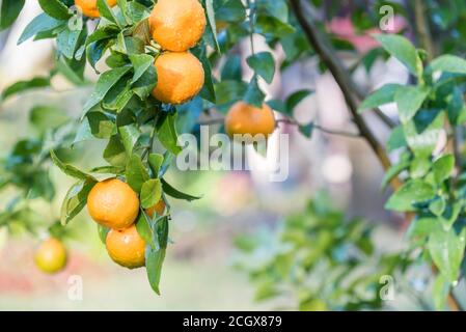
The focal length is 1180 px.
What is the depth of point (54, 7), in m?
1.276
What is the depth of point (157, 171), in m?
1.244
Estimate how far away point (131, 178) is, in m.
1.229
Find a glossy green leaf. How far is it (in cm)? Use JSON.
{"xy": [105, 85], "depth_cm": 117.7}
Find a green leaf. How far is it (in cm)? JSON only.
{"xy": [157, 255], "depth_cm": 122.6}
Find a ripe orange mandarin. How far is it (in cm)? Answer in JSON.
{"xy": [113, 203], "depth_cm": 120.5}
